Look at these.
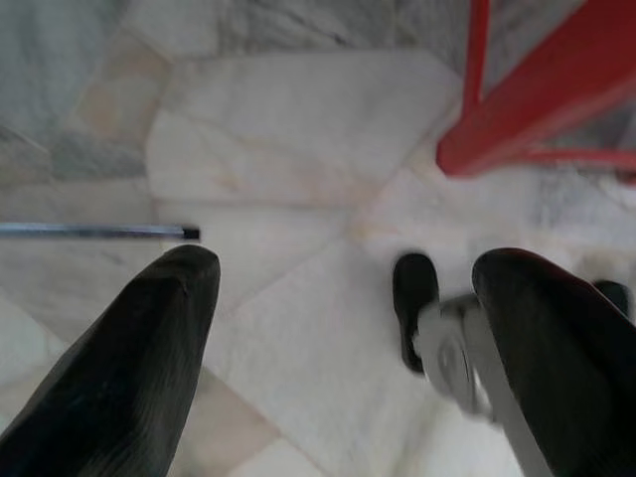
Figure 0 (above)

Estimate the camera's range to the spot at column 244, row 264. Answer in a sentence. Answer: The spot at column 244, row 264 has a depth from the camera of 658 mm.
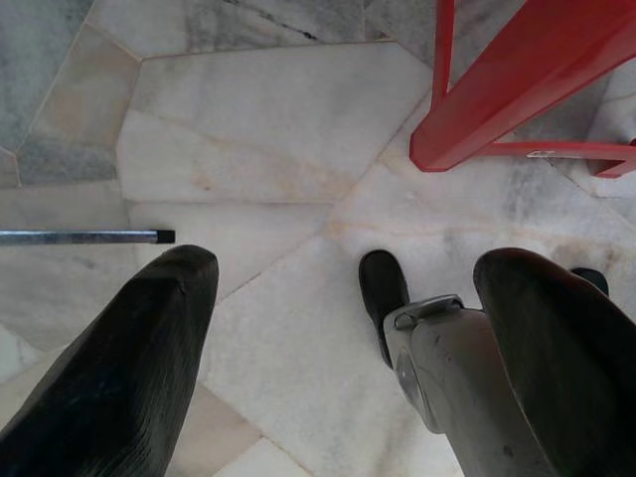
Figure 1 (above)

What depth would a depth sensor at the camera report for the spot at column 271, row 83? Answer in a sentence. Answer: The image puts the spot at column 271, row 83 at a depth of 646 mm.
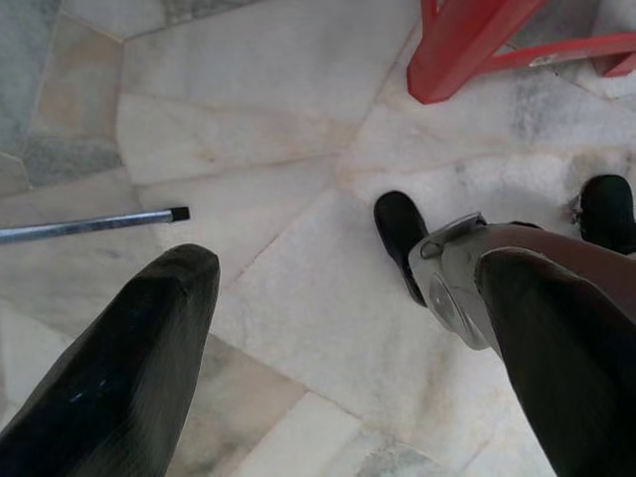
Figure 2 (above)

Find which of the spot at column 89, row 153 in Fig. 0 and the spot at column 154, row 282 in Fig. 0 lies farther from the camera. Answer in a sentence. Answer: Of the spot at column 89, row 153 in Fig. 0 and the spot at column 154, row 282 in Fig. 0, the camera is farther from the spot at column 89, row 153 in Fig. 0.
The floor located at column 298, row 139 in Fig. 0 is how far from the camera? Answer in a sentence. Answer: The estimated depth of the floor located at column 298, row 139 in Fig. 0 from the camera is 651 mm.
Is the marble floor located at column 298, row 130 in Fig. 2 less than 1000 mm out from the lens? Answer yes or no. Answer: Yes.
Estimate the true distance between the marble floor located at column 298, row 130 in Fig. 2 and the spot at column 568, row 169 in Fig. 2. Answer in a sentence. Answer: The distance of the marble floor located at column 298, row 130 in Fig. 2 from the spot at column 568, row 169 in Fig. 2 is about 419 mm.
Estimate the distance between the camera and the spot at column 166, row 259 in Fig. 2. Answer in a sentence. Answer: The spot at column 166, row 259 in Fig. 2 sits 85 mm from the camera.
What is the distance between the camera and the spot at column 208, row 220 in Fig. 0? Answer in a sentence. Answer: The camera sees the spot at column 208, row 220 in Fig. 0 at a depth of 662 mm.
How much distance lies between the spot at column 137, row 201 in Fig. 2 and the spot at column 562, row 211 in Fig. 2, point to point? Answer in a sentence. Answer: The direct distance between the spot at column 137, row 201 in Fig. 2 and the spot at column 562, row 211 in Fig. 2 works out to 675 mm.
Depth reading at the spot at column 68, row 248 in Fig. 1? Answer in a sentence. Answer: The spot at column 68, row 248 in Fig. 1 sits 661 mm from the camera.
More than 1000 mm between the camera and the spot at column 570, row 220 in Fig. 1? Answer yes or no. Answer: No.
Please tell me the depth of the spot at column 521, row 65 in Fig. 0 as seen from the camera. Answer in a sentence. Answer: The spot at column 521, row 65 in Fig. 0 is at a depth of 379 mm.
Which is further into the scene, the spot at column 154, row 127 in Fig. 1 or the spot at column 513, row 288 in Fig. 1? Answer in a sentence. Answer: Comparing how far the spot at column 154, row 127 in Fig. 1 and the spot at column 513, row 288 in Fig. 1 are from the camera, the farther is the spot at column 154, row 127 in Fig. 1.
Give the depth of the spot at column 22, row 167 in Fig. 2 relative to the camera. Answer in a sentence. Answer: Relative to the camera, the spot at column 22, row 167 in Fig. 2 sits at a depth of 674 mm.
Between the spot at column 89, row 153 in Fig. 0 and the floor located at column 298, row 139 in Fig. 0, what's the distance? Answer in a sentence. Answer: The distance of the spot at column 89, row 153 in Fig. 0 from the floor located at column 298, row 139 in Fig. 0 is about 350 mm.
